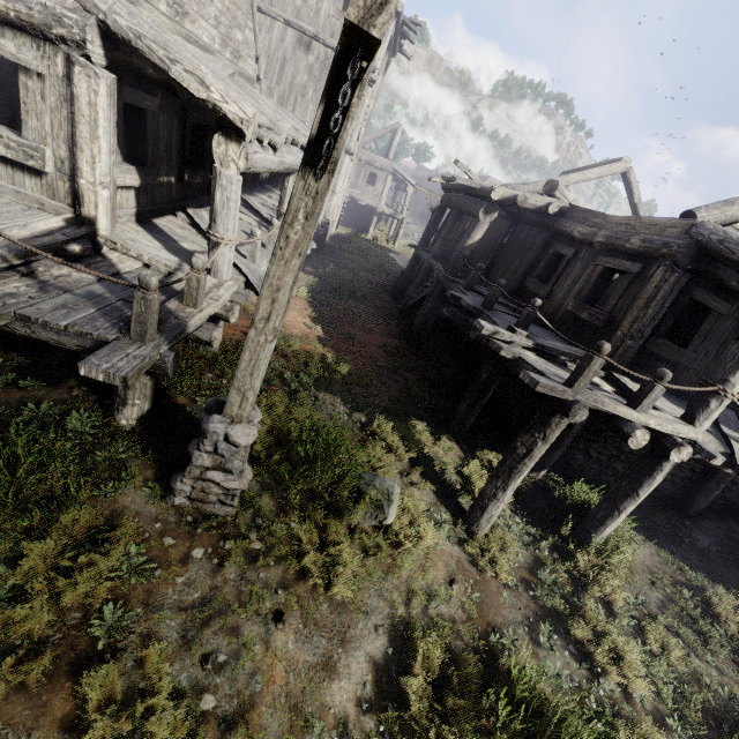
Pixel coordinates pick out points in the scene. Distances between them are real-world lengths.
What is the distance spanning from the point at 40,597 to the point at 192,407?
114 inches

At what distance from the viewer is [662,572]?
24.2 ft

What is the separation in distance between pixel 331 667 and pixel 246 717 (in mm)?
940

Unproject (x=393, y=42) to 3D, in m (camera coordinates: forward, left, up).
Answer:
(16.95, -1.09, 15.02)

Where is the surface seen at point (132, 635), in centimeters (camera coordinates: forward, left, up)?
(317, 204, -228)

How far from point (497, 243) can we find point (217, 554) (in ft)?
43.8

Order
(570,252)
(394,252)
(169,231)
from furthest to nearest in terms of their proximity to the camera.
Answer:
(394,252) → (570,252) → (169,231)

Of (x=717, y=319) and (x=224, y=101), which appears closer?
(x=224, y=101)

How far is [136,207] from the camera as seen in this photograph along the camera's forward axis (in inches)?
277

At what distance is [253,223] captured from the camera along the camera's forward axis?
33.8ft

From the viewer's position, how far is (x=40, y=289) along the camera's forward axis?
455cm

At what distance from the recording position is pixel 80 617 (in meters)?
3.15

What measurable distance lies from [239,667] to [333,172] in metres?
4.54

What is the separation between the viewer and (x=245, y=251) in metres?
8.42

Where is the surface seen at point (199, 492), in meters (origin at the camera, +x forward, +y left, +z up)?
(4.25, 1.96, -1.41)

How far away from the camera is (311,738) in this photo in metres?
3.42

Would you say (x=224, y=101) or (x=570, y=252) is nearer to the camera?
(x=224, y=101)

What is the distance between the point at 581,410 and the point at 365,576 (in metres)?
3.69

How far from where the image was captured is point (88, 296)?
4.80 meters

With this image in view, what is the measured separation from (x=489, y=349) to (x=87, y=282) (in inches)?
271

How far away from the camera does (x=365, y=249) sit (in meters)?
22.6

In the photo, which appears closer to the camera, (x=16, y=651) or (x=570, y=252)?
(x=16, y=651)

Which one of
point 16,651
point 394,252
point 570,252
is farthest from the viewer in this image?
point 394,252
